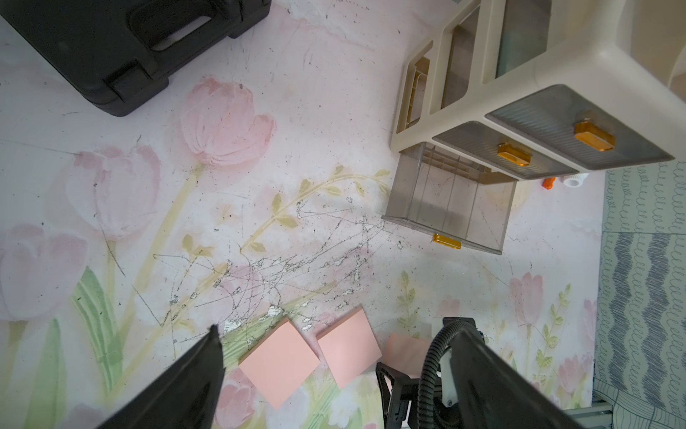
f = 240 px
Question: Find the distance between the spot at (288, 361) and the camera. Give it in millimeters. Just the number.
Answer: 316

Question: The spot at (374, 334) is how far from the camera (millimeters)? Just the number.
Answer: 371

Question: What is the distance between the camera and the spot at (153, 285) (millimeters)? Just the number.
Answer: 277

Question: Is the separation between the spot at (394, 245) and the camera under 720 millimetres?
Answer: Yes

